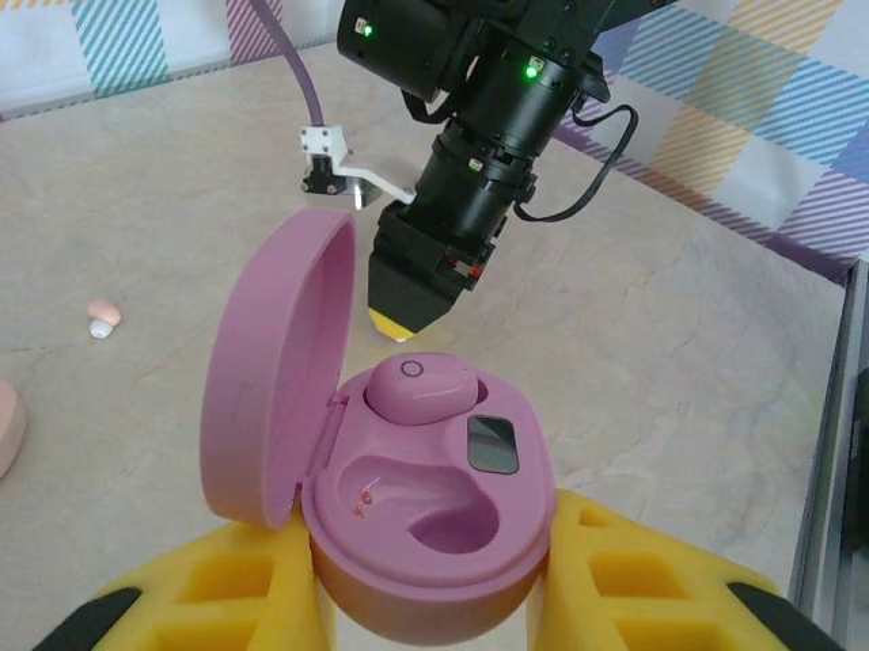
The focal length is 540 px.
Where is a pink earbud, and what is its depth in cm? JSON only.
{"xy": [414, 387], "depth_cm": 9.5}
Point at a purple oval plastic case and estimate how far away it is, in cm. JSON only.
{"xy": [417, 461], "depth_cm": 8.5}
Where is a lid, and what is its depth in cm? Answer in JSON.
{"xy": [285, 324], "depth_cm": 5.9}
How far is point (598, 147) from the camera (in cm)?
72.7
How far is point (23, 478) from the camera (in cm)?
27.5
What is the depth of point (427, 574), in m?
0.066
